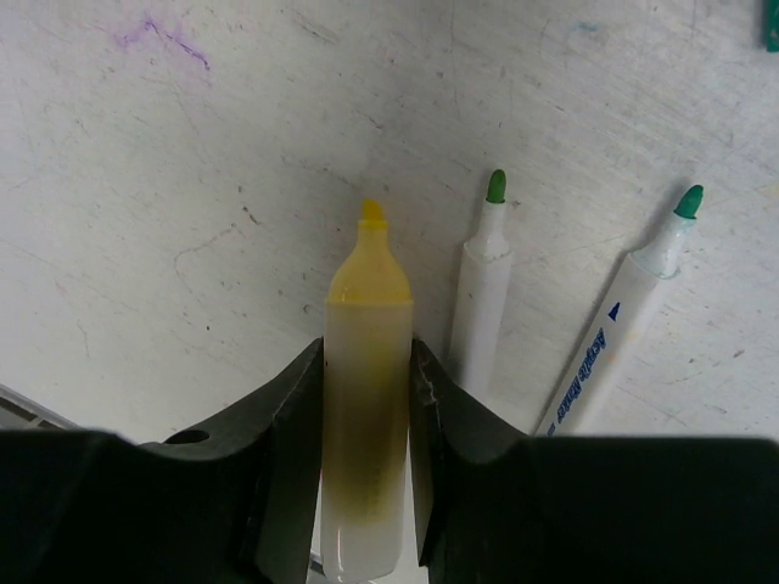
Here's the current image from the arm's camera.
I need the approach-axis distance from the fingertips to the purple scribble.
4.5 cm

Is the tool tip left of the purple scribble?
nope

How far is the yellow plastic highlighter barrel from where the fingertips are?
2.6 cm

